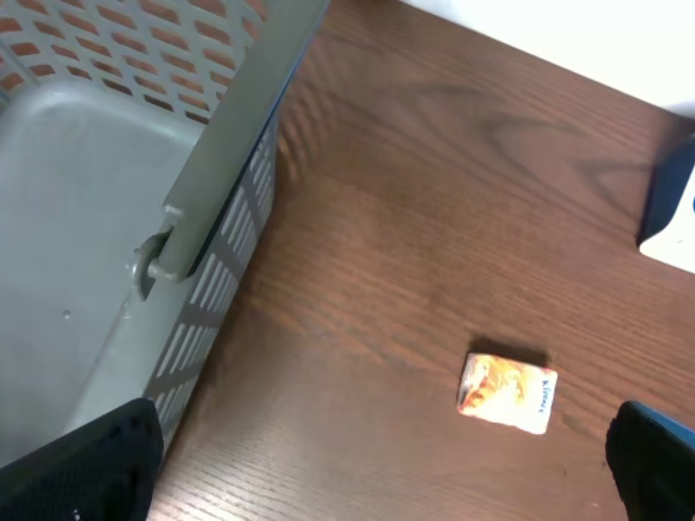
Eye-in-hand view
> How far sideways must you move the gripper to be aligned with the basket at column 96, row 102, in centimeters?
I'd say 25.0cm left.
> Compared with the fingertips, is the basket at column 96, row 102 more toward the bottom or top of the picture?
The basket at column 96, row 102 is nearer the top of the picture than the fingertips.
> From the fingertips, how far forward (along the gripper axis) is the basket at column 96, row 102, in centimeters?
Something like 35.6cm.
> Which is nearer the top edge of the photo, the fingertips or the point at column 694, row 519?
The fingertips are closer to the top edge than the point at column 694, row 519.
